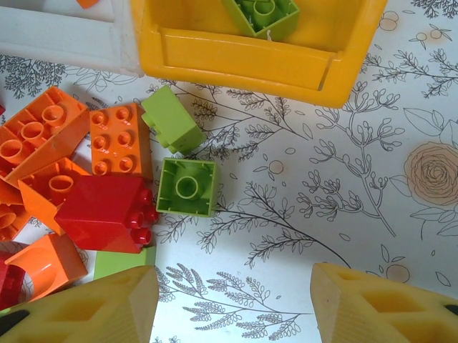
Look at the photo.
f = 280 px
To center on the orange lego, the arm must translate left.
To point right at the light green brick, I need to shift 1 in right and 3 in up.
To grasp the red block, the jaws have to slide left.
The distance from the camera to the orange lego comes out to 7 in.
